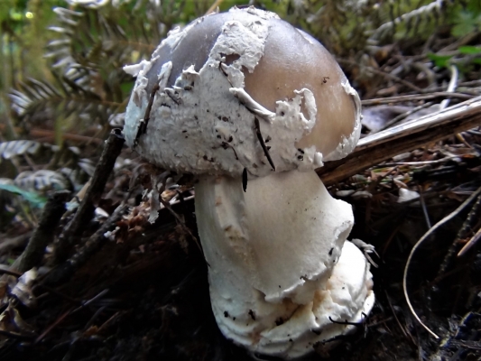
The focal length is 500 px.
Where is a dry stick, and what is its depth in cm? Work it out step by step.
Position in the image: (89, 197)
Endpoints: (58, 263), (120, 131)
Size in the image = sqrt((120 - 58)**2 + (263 - 131)**2) = 146 px
True size ~ 5.9 cm
Distance = focal length * true size / size in the image = 500 * 5.9 / 146 = 20.2 cm
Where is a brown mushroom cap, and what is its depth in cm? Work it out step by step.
Position in the image: (274, 74)
Endpoints: (186, 34), (356, 110)
Size in the image = sqrt((356 - 186)**2 + (110 - 34)**2) = 186 px
True size ~ 6.4 cm
Distance = focal length * true size / size in the image = 500 * 6.4 / 186 = 17.2 cm
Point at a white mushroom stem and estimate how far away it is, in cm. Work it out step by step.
Position in the image: (281, 261)
Endpoints: (232, 178), (326, 338)
Size in the image = sqrt((326 - 232)**2 + (338 - 178)**2) = 186 px
True size ~ 7.1 cm
Distance = focal length * true size / size in the image = 500 * 7.1 / 186 = 19.1 cm
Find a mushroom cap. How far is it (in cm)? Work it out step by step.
Position in the image: (239, 97)
Endpoints: (131, 97), (358, 101)
Size in the image = sqrt((358 - 131)**2 + (101 - 97)**2) = 227 px
True size ~ 7.7 cm
Distance = focal length * true size / size in the image = 500 * 7.7 / 227 = 17.0 cm
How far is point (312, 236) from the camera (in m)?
0.187
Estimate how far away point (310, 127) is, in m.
0.166
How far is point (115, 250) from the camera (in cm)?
22.6
